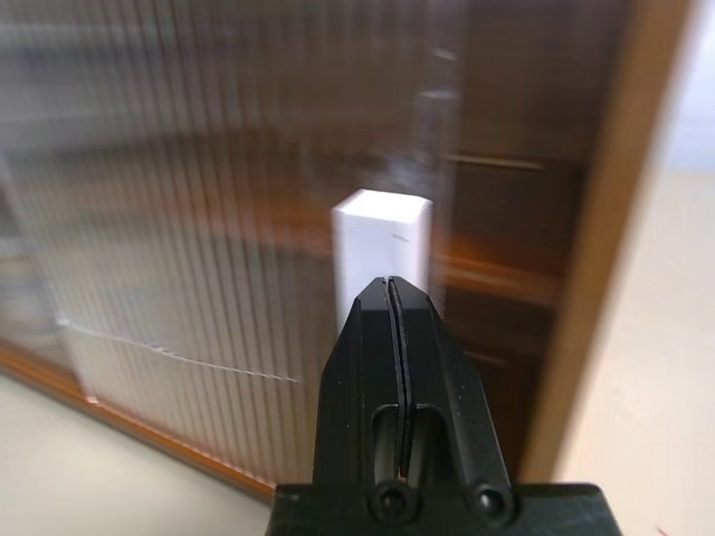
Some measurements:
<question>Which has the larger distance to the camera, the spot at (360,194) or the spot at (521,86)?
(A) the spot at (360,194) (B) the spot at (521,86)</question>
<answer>A</answer>
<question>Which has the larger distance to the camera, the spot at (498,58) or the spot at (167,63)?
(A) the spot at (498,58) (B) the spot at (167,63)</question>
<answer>B</answer>
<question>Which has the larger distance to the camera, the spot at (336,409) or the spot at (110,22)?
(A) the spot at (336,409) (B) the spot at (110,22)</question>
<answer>B</answer>
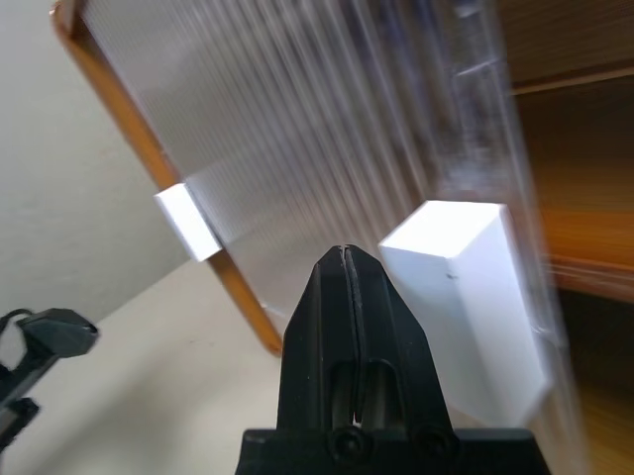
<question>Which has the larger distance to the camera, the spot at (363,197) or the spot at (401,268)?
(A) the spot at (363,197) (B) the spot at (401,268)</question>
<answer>A</answer>
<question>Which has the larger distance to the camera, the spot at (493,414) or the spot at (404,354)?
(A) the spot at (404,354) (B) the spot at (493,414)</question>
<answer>B</answer>
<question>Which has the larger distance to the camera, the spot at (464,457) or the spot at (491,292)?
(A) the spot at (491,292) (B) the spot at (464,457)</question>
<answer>A</answer>
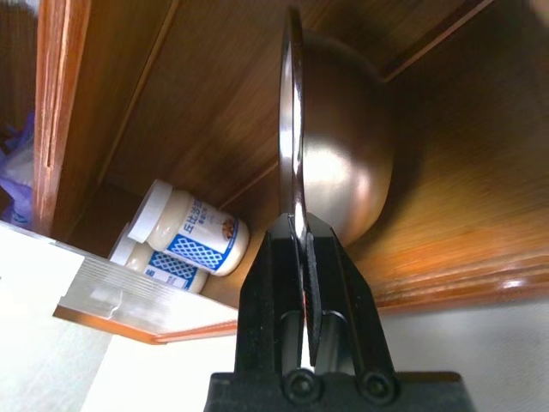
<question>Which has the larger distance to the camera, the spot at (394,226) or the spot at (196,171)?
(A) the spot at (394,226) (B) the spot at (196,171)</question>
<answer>B</answer>
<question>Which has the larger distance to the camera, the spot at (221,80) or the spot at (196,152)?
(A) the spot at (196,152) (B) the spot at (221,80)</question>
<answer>A</answer>
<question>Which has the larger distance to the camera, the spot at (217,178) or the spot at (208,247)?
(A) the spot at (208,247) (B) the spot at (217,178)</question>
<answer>B</answer>
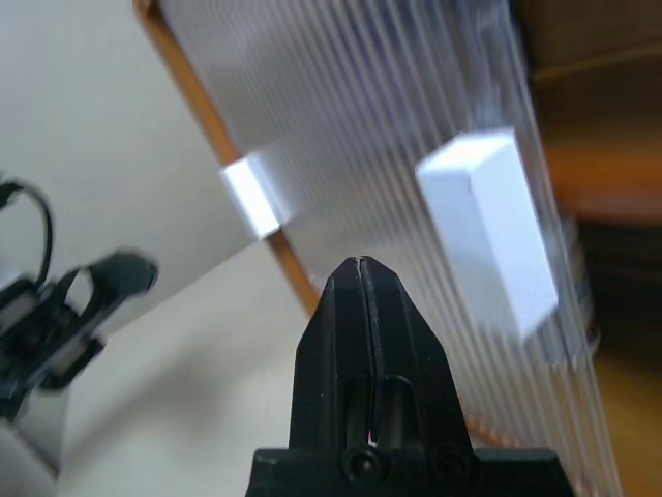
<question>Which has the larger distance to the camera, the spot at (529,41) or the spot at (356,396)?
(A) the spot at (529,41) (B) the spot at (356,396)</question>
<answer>A</answer>
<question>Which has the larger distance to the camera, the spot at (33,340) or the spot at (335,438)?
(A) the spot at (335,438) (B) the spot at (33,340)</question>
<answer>B</answer>
